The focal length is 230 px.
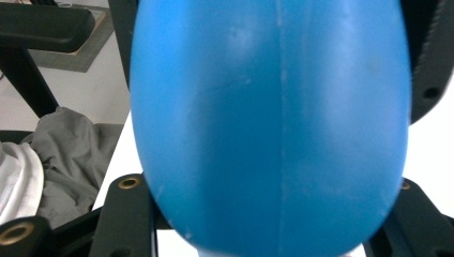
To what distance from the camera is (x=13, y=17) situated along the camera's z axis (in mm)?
333

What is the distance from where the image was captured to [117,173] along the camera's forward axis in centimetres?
24.5

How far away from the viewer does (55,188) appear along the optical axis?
0.318m

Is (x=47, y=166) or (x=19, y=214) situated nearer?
(x=19, y=214)

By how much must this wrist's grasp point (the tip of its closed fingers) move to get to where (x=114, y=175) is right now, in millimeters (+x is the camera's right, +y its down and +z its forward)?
(-126, 43, 132)

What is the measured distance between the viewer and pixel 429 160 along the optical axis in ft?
0.883

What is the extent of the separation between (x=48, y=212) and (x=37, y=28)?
254 mm

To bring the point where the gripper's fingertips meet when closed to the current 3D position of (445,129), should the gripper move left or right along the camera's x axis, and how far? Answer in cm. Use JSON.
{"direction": "right", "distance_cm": 27.1}

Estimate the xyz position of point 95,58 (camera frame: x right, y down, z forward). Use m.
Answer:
(-0.717, -0.384, 1.270)

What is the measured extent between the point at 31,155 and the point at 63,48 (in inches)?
6.50

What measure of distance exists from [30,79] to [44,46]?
0.407 ft

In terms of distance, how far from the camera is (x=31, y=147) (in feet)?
1.160

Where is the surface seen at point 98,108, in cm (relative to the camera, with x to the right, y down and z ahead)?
(-60.1, -9.3, 109.2)

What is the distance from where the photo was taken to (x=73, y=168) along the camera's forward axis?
1.086 ft

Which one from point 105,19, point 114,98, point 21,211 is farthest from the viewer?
point 105,19

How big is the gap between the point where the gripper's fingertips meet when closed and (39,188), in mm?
338

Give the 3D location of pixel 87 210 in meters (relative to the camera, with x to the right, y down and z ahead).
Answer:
(-0.189, 0.111, 0.313)

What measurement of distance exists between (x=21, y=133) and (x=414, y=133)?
0.700 meters

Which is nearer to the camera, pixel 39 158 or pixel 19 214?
pixel 19 214

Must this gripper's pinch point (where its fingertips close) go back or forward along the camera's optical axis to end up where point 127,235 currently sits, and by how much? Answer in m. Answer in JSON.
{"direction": "back", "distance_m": 0.059}

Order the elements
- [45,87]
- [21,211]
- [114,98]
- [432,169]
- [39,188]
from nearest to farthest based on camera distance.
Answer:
[432,169] < [21,211] < [39,188] < [45,87] < [114,98]

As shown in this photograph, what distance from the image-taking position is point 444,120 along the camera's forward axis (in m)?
0.304

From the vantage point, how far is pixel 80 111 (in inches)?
42.12

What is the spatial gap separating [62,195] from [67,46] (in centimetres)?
20.6

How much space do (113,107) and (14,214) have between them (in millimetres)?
891

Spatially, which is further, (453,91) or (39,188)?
(453,91)

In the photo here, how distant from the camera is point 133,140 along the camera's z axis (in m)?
0.268
